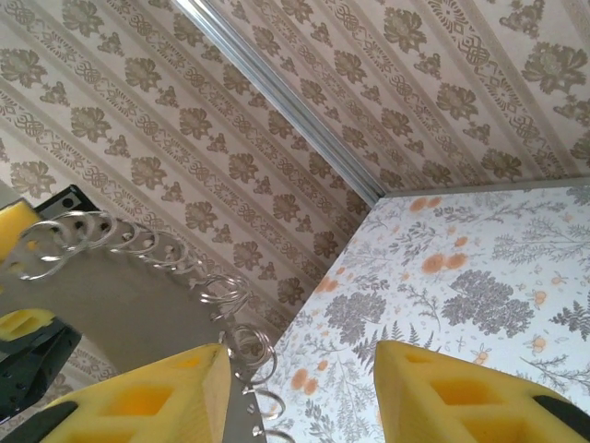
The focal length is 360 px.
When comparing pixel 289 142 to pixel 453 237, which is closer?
pixel 453 237

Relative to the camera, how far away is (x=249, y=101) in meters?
0.802

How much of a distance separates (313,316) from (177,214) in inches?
13.79

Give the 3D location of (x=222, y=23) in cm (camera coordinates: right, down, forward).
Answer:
(-15.6, -41.1, 74.3)

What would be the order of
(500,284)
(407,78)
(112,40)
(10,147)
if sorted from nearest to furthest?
(500,284), (407,78), (10,147), (112,40)

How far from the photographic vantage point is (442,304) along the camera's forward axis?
0.514 m

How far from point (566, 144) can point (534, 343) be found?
0.919 feet

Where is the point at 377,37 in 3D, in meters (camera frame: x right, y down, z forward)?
(0.122, -0.280, 0.545)

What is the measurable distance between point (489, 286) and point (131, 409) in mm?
498

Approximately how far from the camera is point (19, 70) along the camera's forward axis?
62.9 cm

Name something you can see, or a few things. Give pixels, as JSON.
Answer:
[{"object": "keyring", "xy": [232, 309]}]

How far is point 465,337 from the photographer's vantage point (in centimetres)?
45.1

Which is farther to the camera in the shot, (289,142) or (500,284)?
(289,142)

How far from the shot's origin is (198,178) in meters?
0.762

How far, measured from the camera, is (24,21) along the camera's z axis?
63.0 centimetres

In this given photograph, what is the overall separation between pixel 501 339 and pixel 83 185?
2.369 feet

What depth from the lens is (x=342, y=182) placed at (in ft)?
2.965

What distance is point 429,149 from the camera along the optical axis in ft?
2.228
